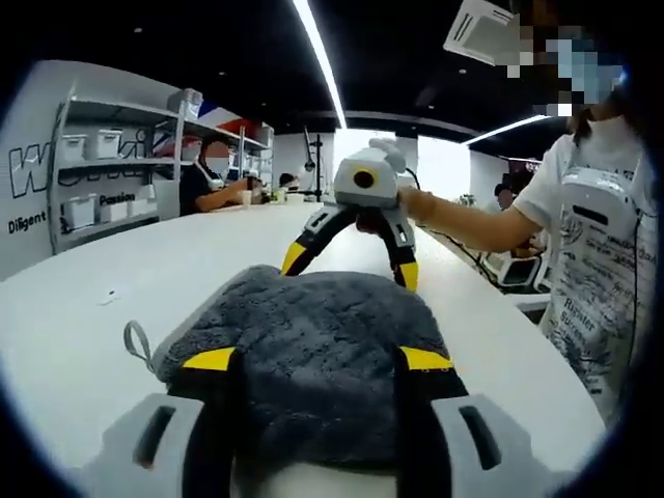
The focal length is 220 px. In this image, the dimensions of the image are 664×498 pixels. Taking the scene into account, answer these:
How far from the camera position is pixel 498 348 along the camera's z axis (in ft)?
0.507

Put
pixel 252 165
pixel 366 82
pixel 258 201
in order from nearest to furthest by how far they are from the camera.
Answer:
pixel 258 201, pixel 366 82, pixel 252 165

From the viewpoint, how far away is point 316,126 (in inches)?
212.89

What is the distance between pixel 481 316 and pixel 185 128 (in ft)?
11.378

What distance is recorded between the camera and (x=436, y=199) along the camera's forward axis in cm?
34.2

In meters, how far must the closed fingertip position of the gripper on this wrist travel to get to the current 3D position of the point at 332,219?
0.188

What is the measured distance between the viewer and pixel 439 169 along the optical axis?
5302 millimetres

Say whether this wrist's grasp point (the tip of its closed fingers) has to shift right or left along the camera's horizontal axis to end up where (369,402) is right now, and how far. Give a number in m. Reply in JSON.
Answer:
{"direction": "right", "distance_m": 0.023}

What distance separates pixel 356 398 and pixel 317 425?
0.86 inches

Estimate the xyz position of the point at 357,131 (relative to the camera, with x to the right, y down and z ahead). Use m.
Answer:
(0.903, -3.414, 5.533)

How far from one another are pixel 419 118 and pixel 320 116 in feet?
8.575

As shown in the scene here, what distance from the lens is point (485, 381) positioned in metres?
0.120

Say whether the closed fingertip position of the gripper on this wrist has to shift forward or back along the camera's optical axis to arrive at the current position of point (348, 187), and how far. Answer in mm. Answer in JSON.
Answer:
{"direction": "forward", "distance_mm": 132}

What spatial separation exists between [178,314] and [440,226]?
0.422 m

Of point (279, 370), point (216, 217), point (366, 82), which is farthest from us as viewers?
point (366, 82)

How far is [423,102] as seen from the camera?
357.0 centimetres

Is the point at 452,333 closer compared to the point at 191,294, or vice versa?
the point at 452,333

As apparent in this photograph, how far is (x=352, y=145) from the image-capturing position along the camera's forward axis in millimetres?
5625

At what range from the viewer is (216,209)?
1237 mm

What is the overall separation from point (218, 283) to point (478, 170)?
7.079 m

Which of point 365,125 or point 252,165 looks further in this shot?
point 365,125

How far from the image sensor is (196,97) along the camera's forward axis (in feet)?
6.829

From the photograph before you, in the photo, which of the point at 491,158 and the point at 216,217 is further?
the point at 491,158

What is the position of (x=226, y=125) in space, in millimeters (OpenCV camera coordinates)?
(-2105, -2675, 3741)

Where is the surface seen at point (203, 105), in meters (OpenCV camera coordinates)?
(-2.356, -2.814, 3.036)

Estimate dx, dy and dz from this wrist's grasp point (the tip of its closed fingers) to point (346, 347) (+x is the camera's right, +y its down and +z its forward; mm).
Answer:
(14, 3, -11)

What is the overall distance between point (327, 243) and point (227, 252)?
0.805ft
